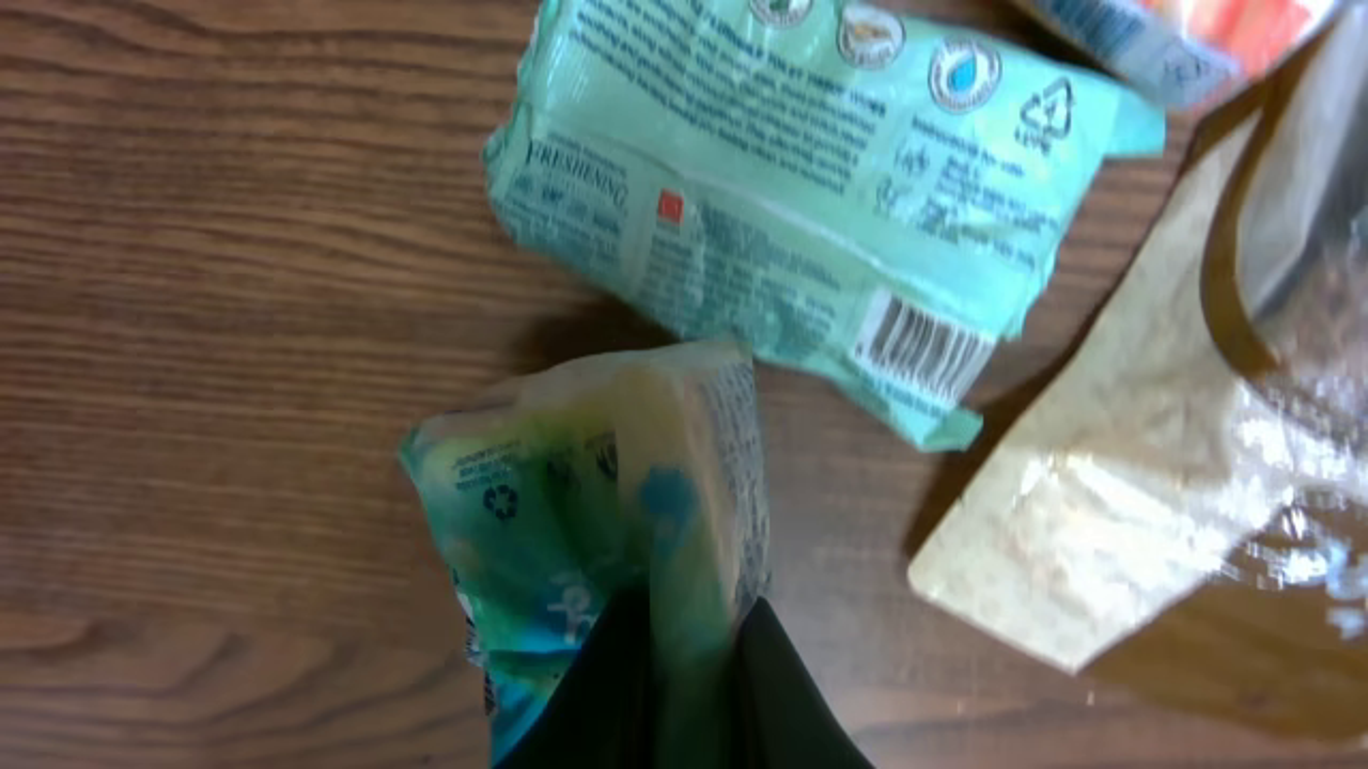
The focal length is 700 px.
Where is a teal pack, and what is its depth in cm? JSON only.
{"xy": [800, 167], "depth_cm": 12.7}
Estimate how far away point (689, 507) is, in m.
0.08
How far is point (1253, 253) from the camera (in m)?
0.13
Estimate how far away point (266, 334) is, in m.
0.17
